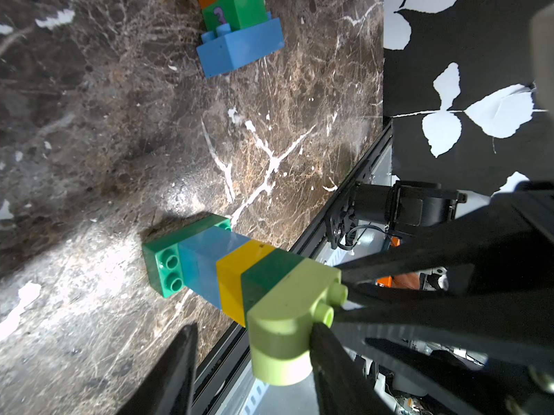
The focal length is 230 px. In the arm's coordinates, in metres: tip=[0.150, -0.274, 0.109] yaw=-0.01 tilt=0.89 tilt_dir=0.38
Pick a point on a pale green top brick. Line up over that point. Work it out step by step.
Pale green top brick: pixel (283, 323)
Spot straight below the gripper: (250, 332)
Offset right in the picture: about 0.003 m
Offset up in the picture: about 0.009 m
Picture right, in the arm's axes = (cos(yaw), sin(yaw)) = (cos(-0.01), sin(-0.01)) = (1.000, -0.010)
Picture up, in the arm's axes = (-sin(yaw), cos(yaw)) = (0.010, 1.000)
Move = offset right * picture right + offset up * picture up = 0.003 * (1.000, -0.010) + 0.009 * (0.010, 1.000) = (0.003, 0.009) m
New position = tip + move = (0.150, -0.274) + (0.003, 0.009) = (0.153, -0.265) m
Length of the move = sqrt(0.003^2 + 0.009^2) = 0.009 m
Already lined up (within 0.02 m)? 0.009 < 0.02, so yes
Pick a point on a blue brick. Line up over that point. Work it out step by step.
Blue brick: pixel (240, 46)
Spot straight below the gripper: (250, 332)
Offset right in the picture: about 0.059 m, ignoring height (the point only appears left of the landing spot because of the viewpoint)
Offset up in the picture: about 0.136 m
Picture right, in the arm's axes = (cos(yaw), sin(yaw)) = (cos(-0.01), sin(-0.01)) = (1.000, -0.010)
Picture up, in the arm's axes = (-sin(yaw), cos(yaw)) = (0.010, 1.000)
Move = offset right * picture right + offset up * picture up = 0.059 * (1.000, -0.010) + 0.136 * (0.010, 1.000) = (0.060, 0.135) m
New position = tip + move = (0.150, -0.274) + (0.060, 0.135) = (0.210, -0.139) m
Length of the move = sqrt(0.060^2 + 0.135^2) = 0.148 m
Already lined up (within 0.02 m)? 0.148 >= 0.02, so no
